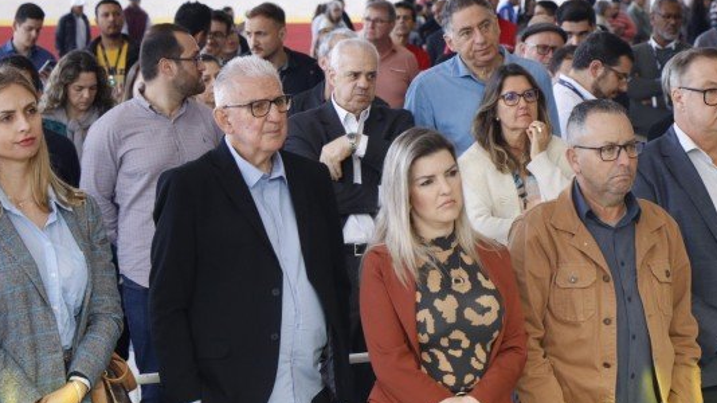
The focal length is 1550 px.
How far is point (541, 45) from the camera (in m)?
8.609
